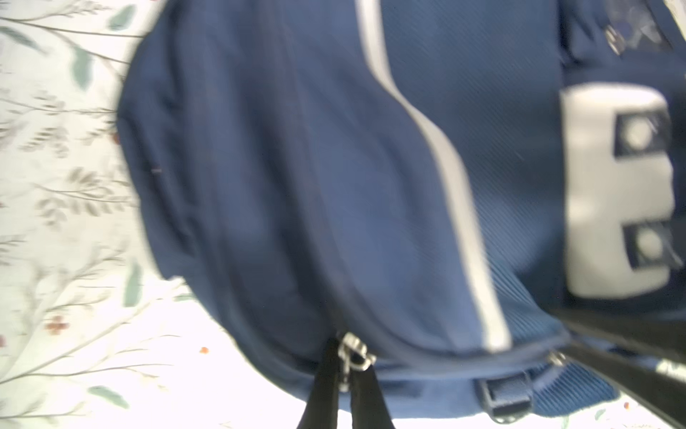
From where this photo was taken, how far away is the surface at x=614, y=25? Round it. 13 cm.
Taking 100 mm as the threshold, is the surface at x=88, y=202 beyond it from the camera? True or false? True.
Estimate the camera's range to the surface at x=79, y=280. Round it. 18 cm.
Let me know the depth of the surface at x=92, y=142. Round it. 19 cm.
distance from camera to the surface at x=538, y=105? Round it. 12 cm.
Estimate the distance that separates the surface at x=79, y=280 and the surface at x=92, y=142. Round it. 10 cm.
